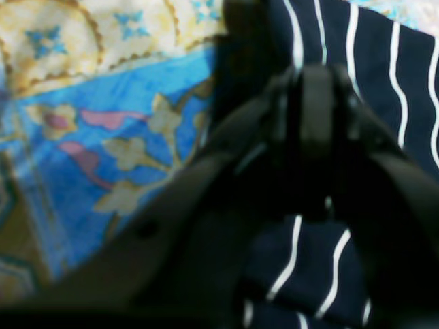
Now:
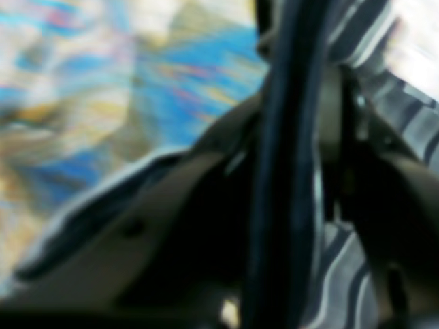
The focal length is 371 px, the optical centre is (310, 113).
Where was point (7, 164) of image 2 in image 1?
out of view
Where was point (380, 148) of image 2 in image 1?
on the gripper
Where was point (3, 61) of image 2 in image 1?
out of view
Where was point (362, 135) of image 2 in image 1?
on the gripper
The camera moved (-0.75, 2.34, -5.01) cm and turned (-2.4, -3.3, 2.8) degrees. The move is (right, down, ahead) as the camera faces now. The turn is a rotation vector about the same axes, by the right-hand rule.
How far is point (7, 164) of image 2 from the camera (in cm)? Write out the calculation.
Match in image 1: out of view, so can't triangulate
Estimated depth ≈ 16.2 cm
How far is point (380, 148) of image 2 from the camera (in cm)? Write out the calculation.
Match in image 1: it moves with the camera, so can't triangulate
Estimated depth ≈ 8.6 cm
